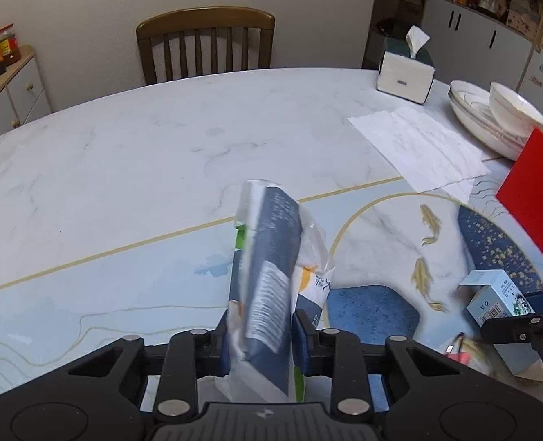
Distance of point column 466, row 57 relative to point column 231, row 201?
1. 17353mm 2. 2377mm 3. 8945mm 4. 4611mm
2
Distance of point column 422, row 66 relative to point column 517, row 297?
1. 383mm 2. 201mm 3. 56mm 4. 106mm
1
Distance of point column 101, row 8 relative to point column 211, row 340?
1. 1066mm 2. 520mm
1
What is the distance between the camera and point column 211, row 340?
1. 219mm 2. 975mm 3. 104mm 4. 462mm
3
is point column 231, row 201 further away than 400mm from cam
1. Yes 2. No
2
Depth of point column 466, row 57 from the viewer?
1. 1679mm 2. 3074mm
1
